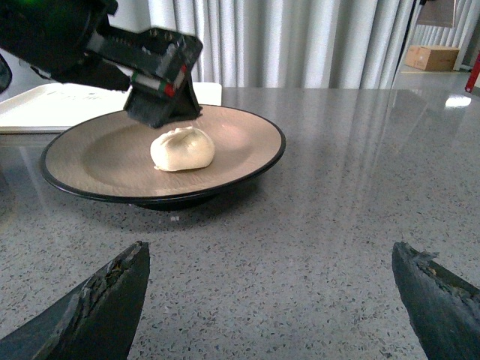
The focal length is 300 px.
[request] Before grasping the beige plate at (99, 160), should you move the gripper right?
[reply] no
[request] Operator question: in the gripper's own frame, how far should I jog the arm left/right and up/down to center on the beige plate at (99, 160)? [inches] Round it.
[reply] 6 in left, then 2 in down
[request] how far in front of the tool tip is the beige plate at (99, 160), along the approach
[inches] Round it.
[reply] 7 in
